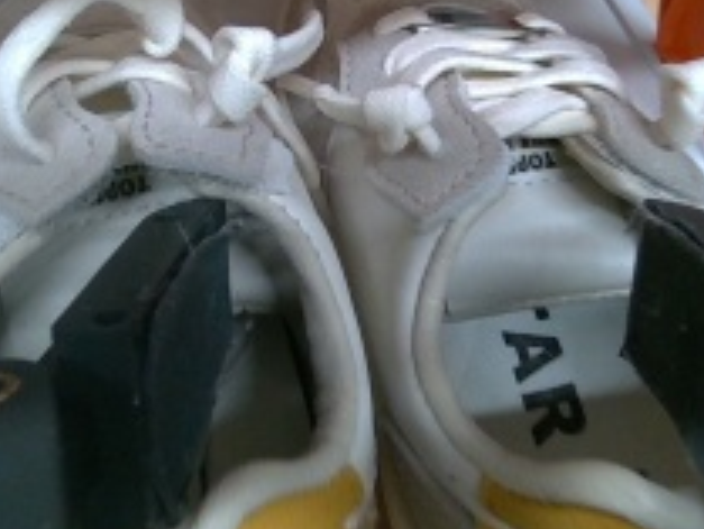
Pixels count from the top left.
Does the point at 624,358 fall at a range of less than 50 mm from the camera? Yes or no?
No
camera to the point at 82,237 distance pls
(Unit: mm)
89 mm
Need depth of the point at 160,348 from the camera. (Unit: mm)
70 mm
